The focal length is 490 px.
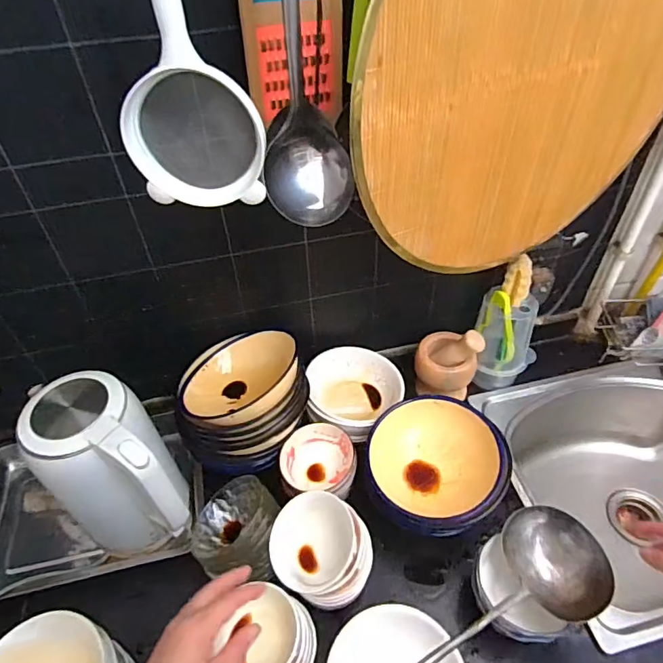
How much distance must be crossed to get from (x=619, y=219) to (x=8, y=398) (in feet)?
3.43

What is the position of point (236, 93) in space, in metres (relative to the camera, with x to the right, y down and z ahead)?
(-0.078, -0.196, 0.404)

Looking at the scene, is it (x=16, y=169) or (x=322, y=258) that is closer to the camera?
(x=16, y=169)

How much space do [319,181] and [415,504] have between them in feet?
1.56

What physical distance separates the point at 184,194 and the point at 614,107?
1.624 feet

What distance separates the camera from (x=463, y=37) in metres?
0.42

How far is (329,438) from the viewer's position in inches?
30.47

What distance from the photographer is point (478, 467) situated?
0.70 metres

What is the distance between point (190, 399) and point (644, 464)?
3.262ft

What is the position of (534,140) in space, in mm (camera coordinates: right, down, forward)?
(223, -210, 541)

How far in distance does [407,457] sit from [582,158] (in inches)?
18.76

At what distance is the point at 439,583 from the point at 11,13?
2.762 ft

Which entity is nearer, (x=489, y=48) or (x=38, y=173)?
(x=489, y=48)

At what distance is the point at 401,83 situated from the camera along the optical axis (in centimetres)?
42.2

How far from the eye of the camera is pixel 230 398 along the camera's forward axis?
761 mm

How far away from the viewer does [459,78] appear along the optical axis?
1.456 feet

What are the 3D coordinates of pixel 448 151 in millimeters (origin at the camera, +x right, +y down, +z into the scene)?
(117, -180, 493)

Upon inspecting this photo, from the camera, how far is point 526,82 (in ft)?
1.59

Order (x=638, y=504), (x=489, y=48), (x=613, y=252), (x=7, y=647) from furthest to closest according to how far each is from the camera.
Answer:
(x=638, y=504) > (x=613, y=252) > (x=7, y=647) > (x=489, y=48)

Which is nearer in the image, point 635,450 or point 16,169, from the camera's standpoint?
point 16,169

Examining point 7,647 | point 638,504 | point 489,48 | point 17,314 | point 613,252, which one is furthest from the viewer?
point 638,504

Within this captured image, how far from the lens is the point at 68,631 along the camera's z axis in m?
0.56

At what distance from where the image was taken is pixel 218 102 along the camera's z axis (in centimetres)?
41.9
